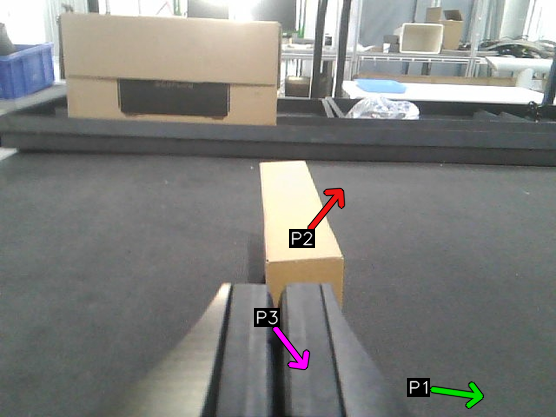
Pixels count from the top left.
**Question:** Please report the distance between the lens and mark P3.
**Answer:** roughly 0.086 meters

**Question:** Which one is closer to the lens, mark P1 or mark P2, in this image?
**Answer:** mark P1

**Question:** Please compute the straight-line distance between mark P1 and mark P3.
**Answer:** roughly 0.374 meters

